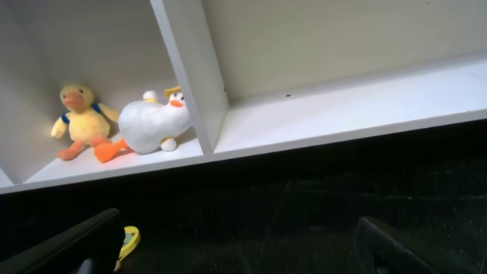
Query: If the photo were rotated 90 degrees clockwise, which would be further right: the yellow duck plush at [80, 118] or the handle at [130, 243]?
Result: the yellow duck plush
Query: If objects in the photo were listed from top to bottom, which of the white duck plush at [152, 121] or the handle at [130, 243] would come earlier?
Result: the white duck plush
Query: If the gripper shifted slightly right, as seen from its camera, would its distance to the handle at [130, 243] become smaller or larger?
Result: larger
